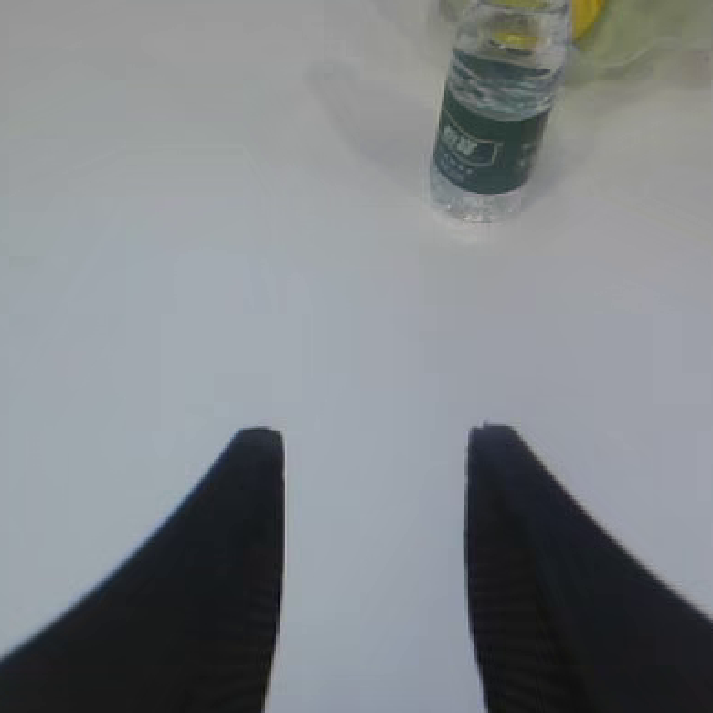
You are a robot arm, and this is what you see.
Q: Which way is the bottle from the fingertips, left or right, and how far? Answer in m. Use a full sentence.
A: The lateral offset of the bottle from the gripper fingertips is 0.068 m to the right.
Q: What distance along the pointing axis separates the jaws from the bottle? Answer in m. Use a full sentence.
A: The gripper's remaining advance to be level with the bottle is 0.340 m.
